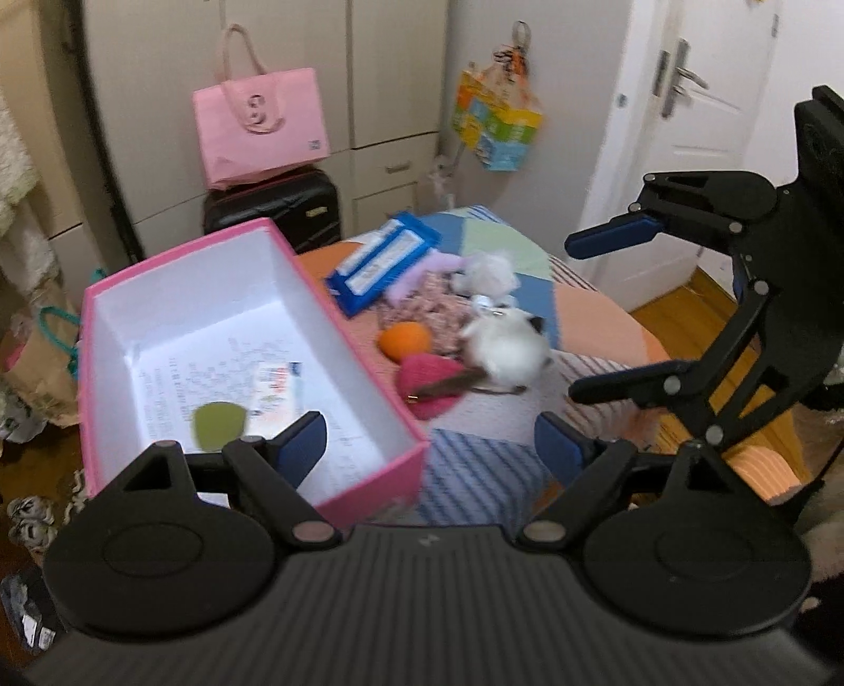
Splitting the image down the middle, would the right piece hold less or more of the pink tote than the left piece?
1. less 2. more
1. less
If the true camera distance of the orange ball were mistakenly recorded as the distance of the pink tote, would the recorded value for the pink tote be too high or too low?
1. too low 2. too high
1. too low
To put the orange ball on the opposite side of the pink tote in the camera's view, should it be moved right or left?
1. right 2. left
2. left
